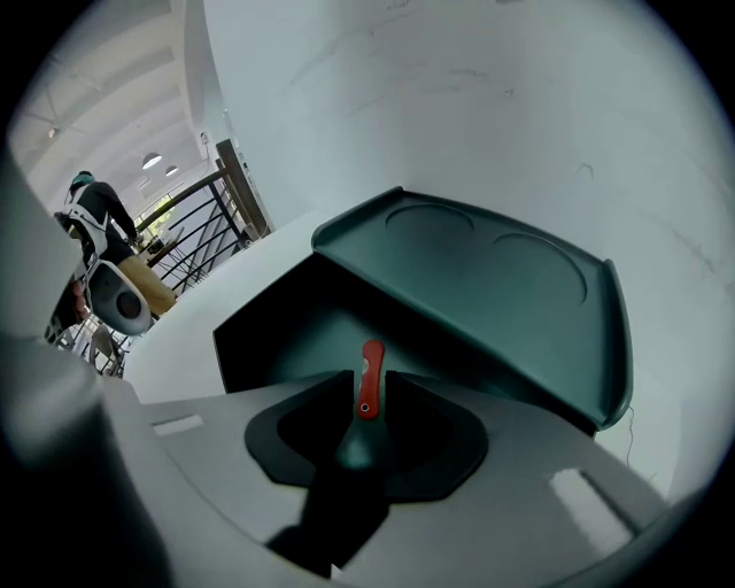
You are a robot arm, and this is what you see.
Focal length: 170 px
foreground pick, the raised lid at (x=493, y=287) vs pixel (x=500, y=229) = raised lid at (x=493, y=287)
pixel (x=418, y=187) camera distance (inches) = 7
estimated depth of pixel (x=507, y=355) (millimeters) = 70
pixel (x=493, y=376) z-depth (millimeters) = 81
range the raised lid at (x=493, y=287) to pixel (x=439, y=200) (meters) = 0.12
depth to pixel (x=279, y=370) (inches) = 6
